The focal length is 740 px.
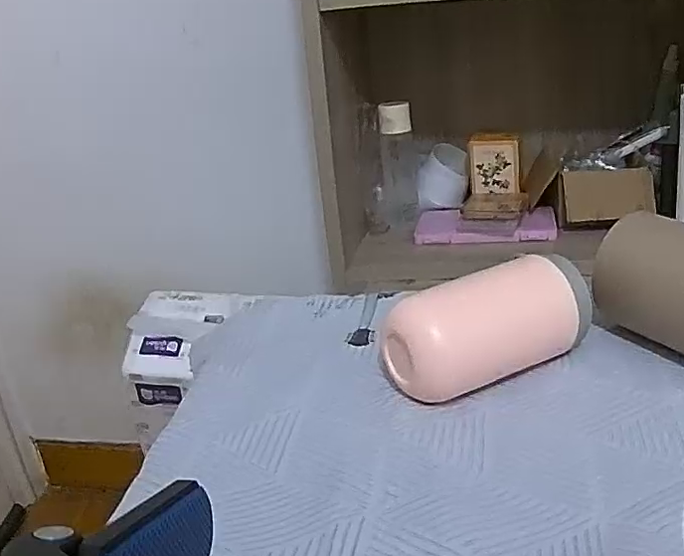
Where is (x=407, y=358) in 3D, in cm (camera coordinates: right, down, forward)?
(3.4, 4.2, 38.8)

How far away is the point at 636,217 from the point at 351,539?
27.1 cm

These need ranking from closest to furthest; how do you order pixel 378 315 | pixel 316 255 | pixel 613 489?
pixel 613 489 < pixel 378 315 < pixel 316 255

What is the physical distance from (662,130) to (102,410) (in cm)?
118.2

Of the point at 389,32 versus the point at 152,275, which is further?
the point at 152,275

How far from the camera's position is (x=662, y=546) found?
269 mm

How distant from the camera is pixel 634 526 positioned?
284 mm

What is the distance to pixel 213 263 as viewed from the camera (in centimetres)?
130.1

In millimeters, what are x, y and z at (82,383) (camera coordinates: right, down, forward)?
(-543, 210, 1460)

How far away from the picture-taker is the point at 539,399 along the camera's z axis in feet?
1.287

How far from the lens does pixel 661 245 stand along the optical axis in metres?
0.407

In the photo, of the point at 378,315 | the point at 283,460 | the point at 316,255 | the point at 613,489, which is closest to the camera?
the point at 613,489

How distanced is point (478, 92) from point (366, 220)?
0.257m

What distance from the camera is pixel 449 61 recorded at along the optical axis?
101.5 cm

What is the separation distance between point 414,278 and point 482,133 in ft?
1.031

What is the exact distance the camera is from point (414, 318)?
0.387 metres

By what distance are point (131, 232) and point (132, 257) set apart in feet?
0.159

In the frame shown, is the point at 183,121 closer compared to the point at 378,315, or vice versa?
the point at 378,315

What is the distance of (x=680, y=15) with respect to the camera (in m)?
0.906

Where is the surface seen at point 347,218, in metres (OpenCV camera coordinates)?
(0.006, -0.072, 0.888)

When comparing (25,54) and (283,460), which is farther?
(25,54)

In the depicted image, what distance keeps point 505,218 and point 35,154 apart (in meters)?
0.891

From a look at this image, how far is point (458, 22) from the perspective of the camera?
992 millimetres
